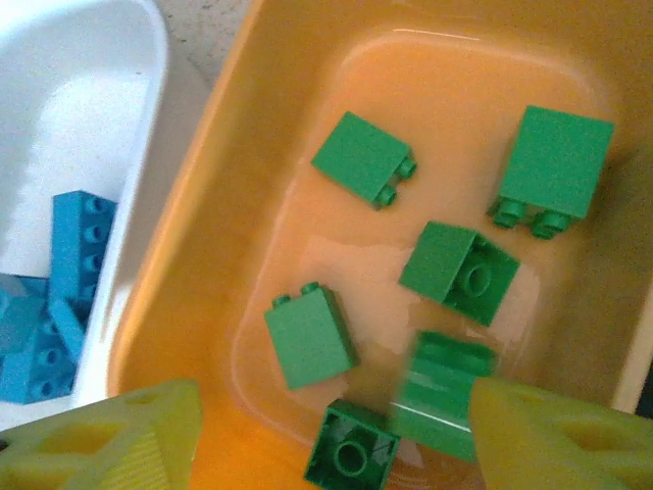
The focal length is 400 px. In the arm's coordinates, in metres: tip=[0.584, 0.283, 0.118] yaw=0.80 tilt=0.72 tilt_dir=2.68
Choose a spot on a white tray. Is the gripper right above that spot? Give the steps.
White tray: at (121, 123)
Where the gripper would land: (387, 367)
Offset right in the picture ≈ -0.157 m
Offset up in the picture ≈ 0.143 m
Picture right, in the arm's axes = (cos(yaw), sin(yaw)) = (cos(0.80), sin(0.80)) = (0.697, 0.717)
Picture up, in the arm's axes = (-sin(yaw), cos(yaw)) = (-0.717, 0.697)
Move = offset right × picture right + offset up × picture up = -0.157 × (0.697, 0.717) + 0.143 × (-0.717, 0.697) = (-0.212, -0.013) m
New position = tip + move = (0.584, 0.283) + (-0.212, -0.013) = (0.372, 0.270) m
Length of the move = √((-0.212)² + (-0.013)²) = 0.212 m
Lined up (within 0.02 m)? 0.212 ≥ 0.02, so no
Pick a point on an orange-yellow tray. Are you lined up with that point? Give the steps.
Orange-yellow tray: at (204, 204)
Where the gripper would land: (387, 367)
Offset right in the picture ≈ -0.065 m
Offset up in the picture ≈ 0.067 m
Picture right, in the arm's axes = (cos(yaw), sin(yaw)) = (cos(0.80), sin(0.80)) = (0.697, 0.717)
Picture up, in the arm's axes = (-sin(yaw), cos(yaw)) = (-0.717, 0.697)
Move = offset right × picture right + offset up × picture up = -0.065 × (0.697, 0.717) + 0.067 × (-0.717, 0.697) = (-0.093, 0.000) m
New position = tip + move = (0.584, 0.283) + (-0.093, 0.000) = (0.491, 0.283) m
Length of the move = √((-0.093)² + 0.000²) = 0.093 m
Lined up (within 0.02 m)? 0.093 ≥ 0.02, so no
